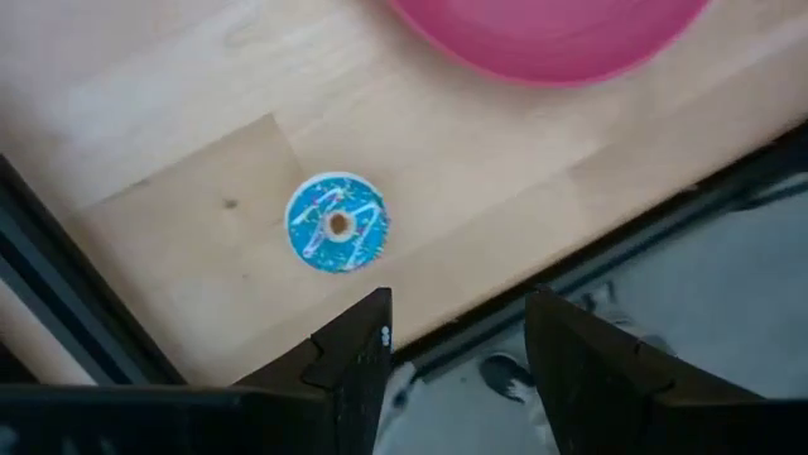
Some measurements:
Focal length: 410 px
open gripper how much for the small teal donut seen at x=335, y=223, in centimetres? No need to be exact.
5 cm
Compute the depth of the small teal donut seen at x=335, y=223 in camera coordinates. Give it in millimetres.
191 mm
